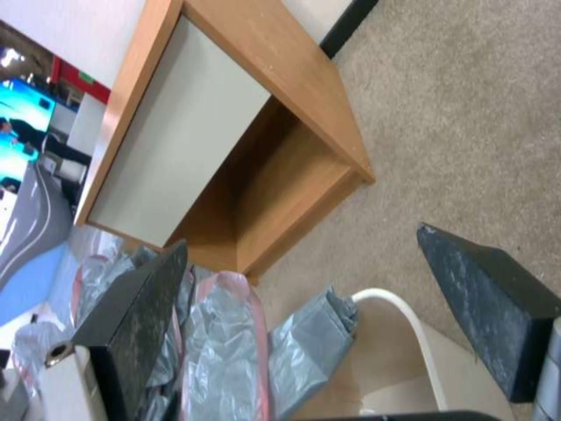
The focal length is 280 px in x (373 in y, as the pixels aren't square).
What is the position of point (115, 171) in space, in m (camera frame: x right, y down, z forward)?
(-0.277, -0.050, 0.474)

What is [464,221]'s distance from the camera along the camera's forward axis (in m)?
0.460

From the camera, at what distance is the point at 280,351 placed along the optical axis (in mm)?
263

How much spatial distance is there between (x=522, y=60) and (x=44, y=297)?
5600 mm

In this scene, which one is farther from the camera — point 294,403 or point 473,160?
point 473,160

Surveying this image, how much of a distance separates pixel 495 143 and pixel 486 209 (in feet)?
0.279

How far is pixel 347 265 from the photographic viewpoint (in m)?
0.594

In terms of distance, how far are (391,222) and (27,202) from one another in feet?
16.977

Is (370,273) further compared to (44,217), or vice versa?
(44,217)

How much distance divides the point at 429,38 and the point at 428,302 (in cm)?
41.5

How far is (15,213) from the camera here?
3949mm

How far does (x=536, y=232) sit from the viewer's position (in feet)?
1.276

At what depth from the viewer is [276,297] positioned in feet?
2.351

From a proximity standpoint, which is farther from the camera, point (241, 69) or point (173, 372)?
point (173, 372)

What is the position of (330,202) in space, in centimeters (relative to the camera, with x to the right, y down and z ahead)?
(11.2, -1.6, 65.3)

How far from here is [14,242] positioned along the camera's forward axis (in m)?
3.865

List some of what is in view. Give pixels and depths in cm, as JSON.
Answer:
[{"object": "table", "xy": [192, 134], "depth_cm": 46.2}, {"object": "garbage bag", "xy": [234, 351], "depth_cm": 28.8}]

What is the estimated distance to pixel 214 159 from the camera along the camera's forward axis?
502 millimetres
